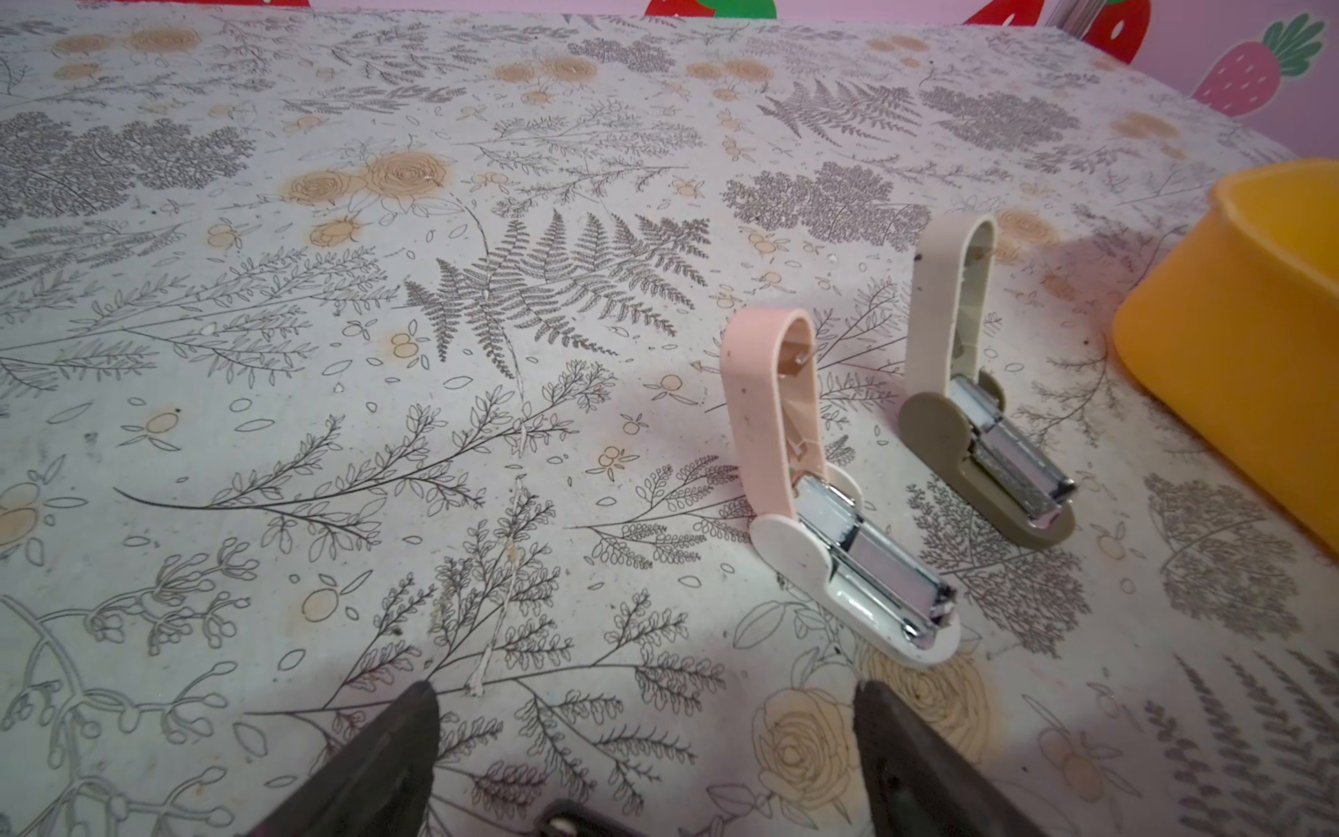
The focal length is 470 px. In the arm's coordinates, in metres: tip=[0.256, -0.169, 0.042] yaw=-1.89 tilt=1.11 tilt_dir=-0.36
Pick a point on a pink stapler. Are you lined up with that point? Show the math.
Pink stapler: at (835, 507)
Going straight down, the gripper lands at: (634, 734)
Error right in the image ≈ 0.059 m
Error up in the image ≈ 0.053 m
Image right, in the arm's axes = (cos(yaw), sin(yaw)) = (cos(-1.89), sin(-1.89)) = (-0.314, -0.949)
Image up, in the arm's axes = (-sin(yaw), cos(yaw)) = (0.949, -0.314)
Move = error right × image right + error up × image up = 0.059 × (-0.314, -0.949) + 0.053 × (0.949, -0.314) = (0.032, -0.073) m
Goal = tip + move = (0.256, -0.169) + (0.032, -0.073) = (0.288, -0.242) m
Distance to move = √(0.032² + (-0.073)²) = 0.080 m
Lined up (within 0.02 m)? 0.080 ≥ 0.02, so no
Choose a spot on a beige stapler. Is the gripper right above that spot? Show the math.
Beige stapler: at (978, 406)
Going straight down, the gripper lands at: (634, 734)
Error right in the image ≈ 0.124 m
Error up in the image ≈ 0.095 m
Image right, in the arm's axes = (cos(yaw), sin(yaw)) = (cos(-1.89), sin(-1.89)) = (-0.314, -0.949)
Image up, in the arm's axes = (-sin(yaw), cos(yaw)) = (0.949, -0.314)
Move = error right × image right + error up × image up = 0.124 × (-0.314, -0.949) + 0.095 × (0.949, -0.314) = (0.051, -0.148) m
Goal = tip + move = (0.256, -0.169) + (0.051, -0.148) = (0.307, -0.317) m
Distance to move = √(0.051² + (-0.148)²) = 0.157 m
Lined up (within 0.02 m)? 0.157 ≥ 0.02, so no
